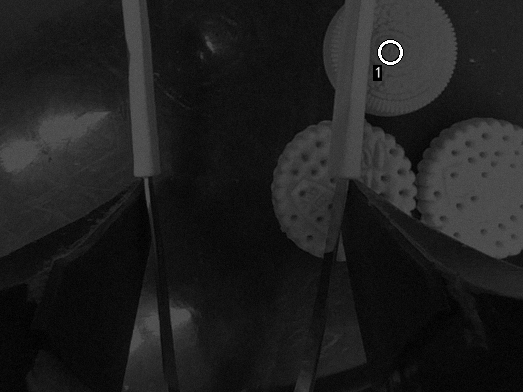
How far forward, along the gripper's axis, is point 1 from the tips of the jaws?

40 millimeters

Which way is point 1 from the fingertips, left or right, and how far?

49 millimeters to the right

